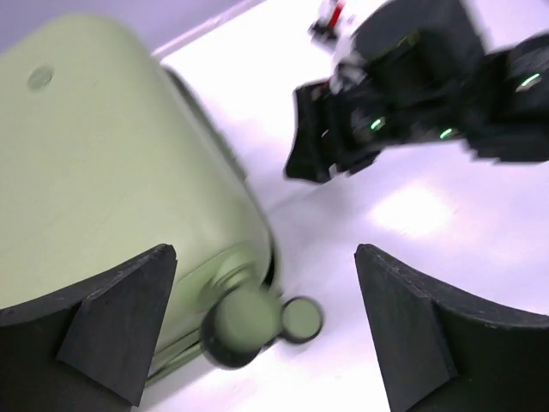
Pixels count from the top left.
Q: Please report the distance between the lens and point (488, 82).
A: 0.226 m.
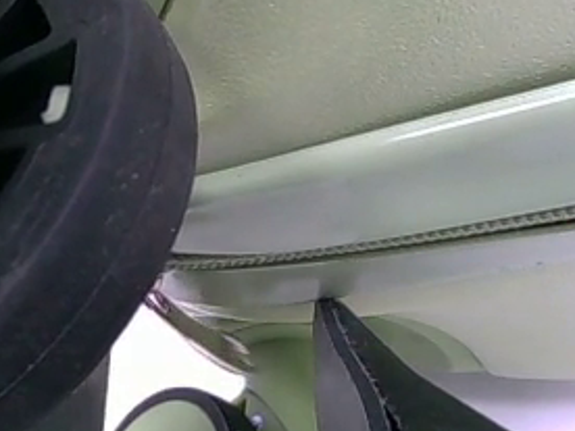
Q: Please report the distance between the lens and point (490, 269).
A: 0.128 m.
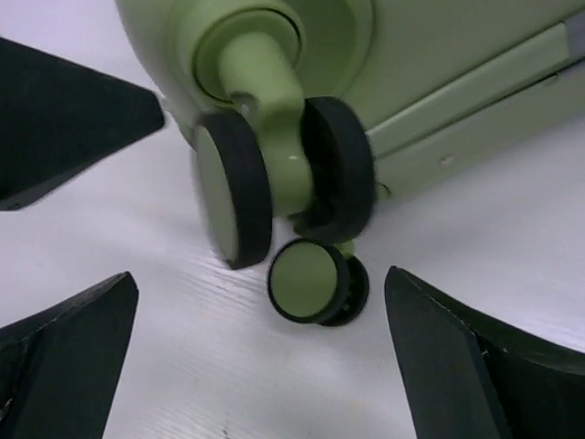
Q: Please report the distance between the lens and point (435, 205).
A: 0.327 m.
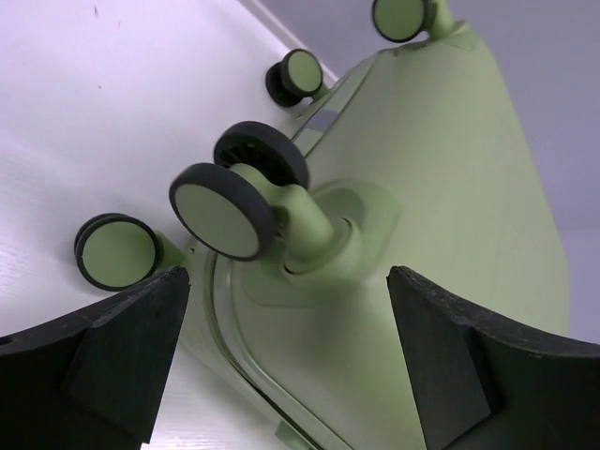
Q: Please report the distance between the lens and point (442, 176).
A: 0.240 m.
